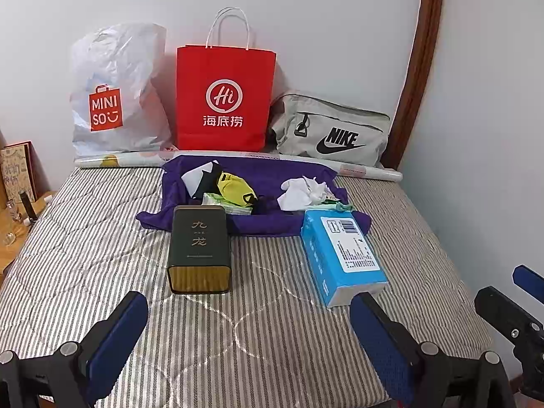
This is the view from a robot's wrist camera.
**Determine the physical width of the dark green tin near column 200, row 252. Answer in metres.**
Probably around 0.080m.

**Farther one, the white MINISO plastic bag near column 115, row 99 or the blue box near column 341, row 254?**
That would be the white MINISO plastic bag.

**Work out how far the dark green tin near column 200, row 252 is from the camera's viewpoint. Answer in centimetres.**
31.9cm or so.

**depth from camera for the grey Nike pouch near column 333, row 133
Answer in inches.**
I'd estimate 24.1in.

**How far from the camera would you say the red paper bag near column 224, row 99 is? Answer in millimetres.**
Depth: 557mm.

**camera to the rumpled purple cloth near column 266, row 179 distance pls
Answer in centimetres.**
57.6cm.

